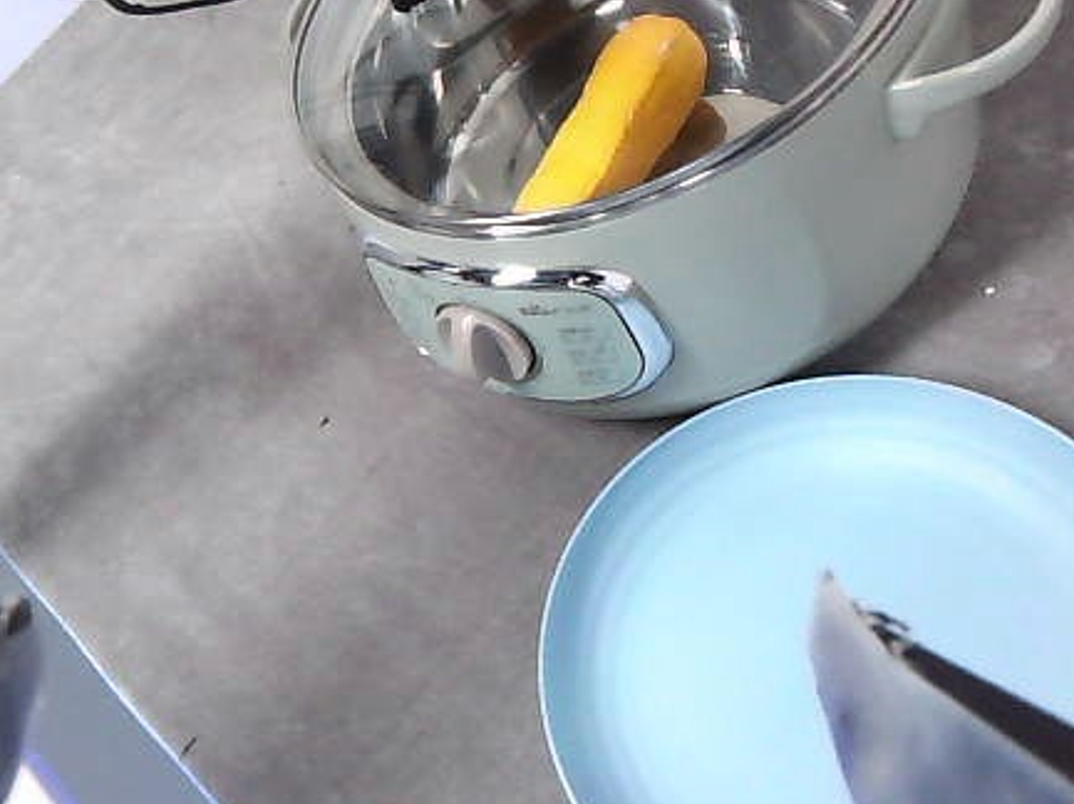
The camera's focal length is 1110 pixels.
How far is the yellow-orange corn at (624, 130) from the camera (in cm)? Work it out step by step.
Real size ~ 4.2 cm
Edge pixels: (576, 103), (666, 154)
Size in the image = sqrt((666 - 576)**2 + (154 - 103)**2) = 103 px
Depth = focal length * real size / size in the image = 1110 * 4.2 / 103 = 45.3 cm
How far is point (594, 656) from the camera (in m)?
0.406
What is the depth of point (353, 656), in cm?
45.7
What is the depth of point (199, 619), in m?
0.500
